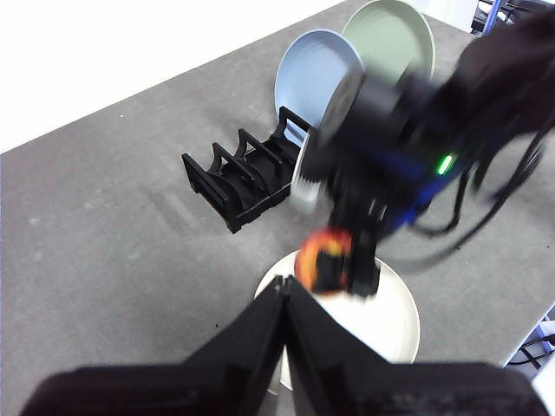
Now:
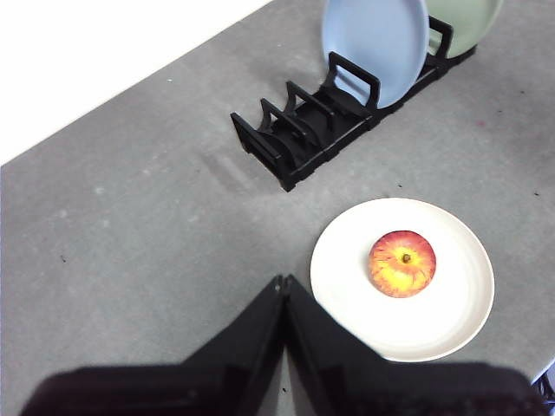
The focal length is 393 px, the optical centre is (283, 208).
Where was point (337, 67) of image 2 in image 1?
[287, 120]
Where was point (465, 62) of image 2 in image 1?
hidden
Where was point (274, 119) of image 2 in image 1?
[224, 162]
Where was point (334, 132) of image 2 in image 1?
[281, 179]
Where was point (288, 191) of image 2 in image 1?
[234, 232]
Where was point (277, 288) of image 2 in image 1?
on the gripper
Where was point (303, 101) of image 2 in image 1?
[253, 148]
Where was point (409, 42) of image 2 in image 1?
hidden
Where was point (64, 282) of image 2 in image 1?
out of view
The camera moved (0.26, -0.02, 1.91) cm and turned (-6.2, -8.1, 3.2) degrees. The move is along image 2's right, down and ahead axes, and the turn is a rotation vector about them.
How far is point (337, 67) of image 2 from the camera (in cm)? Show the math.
Same point in image 1: (287, 120)
Lens distortion: small
Corrected for the turn = (287, 120) rotated by (6.2, 8.1, -3.2) degrees = (338, 71)
Shift in y = 71 - 67 = 4 px, too small to triangulate
Depth by eye ~ 63.1 cm
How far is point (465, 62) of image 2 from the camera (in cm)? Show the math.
Same point in image 1: hidden, so can't triangulate
Depth by eye ~ 65.5 cm
